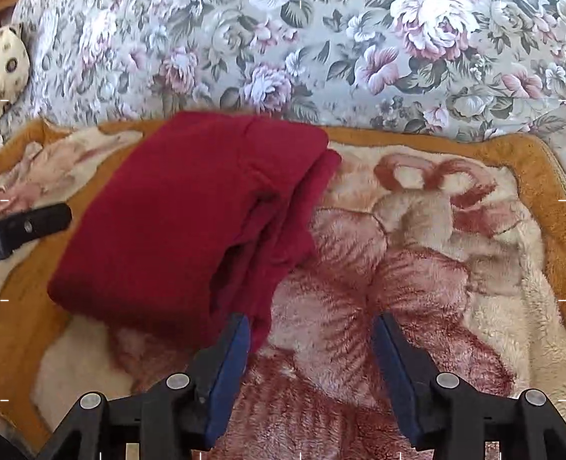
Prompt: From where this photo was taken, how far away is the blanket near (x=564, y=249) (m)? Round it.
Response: 0.18

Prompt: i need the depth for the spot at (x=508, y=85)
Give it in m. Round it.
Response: 0.28

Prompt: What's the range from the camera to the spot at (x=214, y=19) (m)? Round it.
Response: 0.38

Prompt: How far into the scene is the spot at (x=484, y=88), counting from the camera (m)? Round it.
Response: 0.30

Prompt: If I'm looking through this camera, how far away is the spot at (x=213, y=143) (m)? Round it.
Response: 0.27

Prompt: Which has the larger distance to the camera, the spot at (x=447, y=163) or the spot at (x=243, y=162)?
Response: spot at (x=447, y=163)

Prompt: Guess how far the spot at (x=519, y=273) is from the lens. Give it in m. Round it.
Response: 0.19

